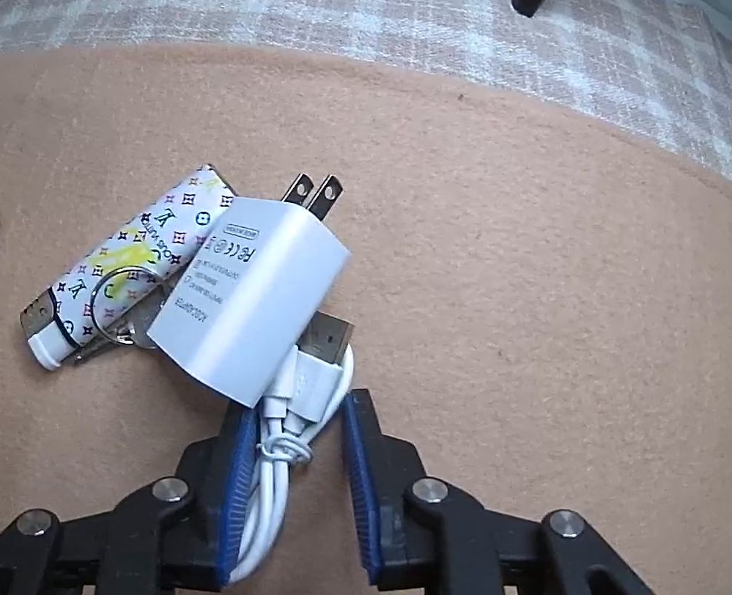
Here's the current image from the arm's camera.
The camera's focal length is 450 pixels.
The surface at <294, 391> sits 114mm from the camera.
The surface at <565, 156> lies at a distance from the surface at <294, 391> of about 129mm.
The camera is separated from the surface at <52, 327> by 114mm.
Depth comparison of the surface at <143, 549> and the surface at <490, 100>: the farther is the surface at <490, 100>.
